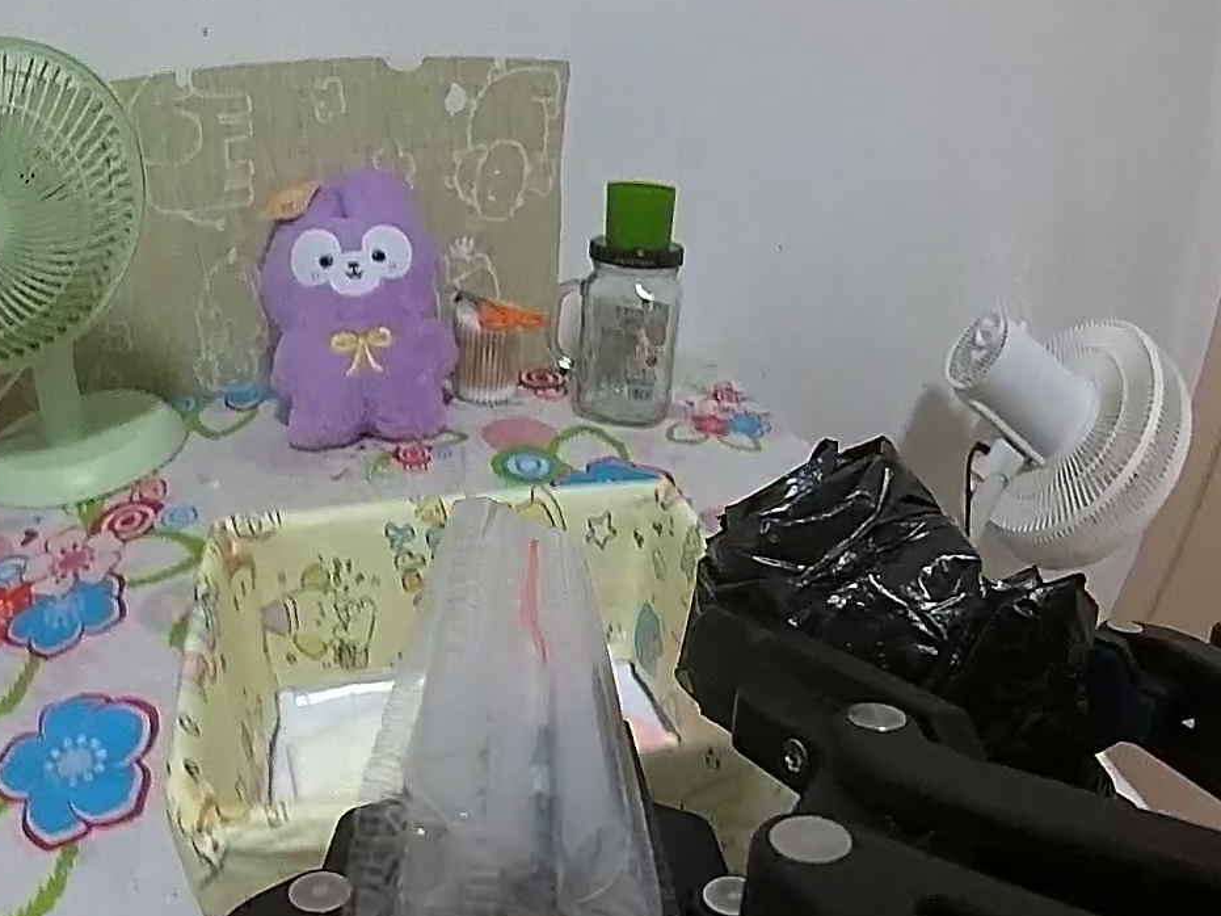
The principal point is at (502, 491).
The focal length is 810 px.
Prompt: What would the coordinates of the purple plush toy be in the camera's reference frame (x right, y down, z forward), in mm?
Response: (-107, -123, 559)

